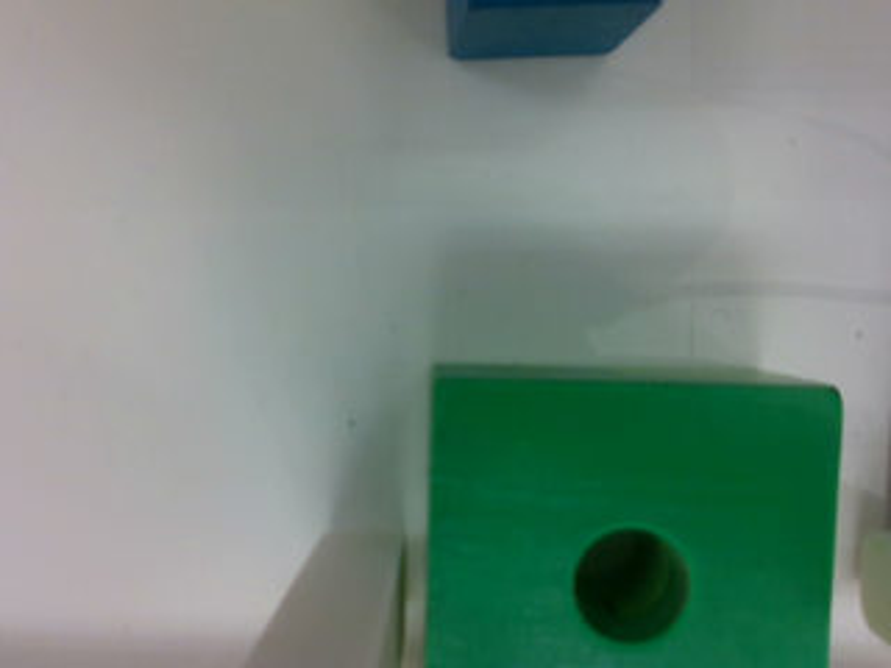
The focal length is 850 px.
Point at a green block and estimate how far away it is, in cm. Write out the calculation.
Pixel: (630, 519)
Endpoints: (431, 517), (832, 522)
Size in pixels = √((832 - 431)² + (522 - 517)²) = 401 px
Physical size ≈ 5.8 cm
Depth = focal length · physical size / size in pixels = 850 · 5.8 / 401 = 12.3 cm
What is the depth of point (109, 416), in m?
0.151
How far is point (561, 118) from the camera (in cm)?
15.0
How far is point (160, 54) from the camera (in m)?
0.148
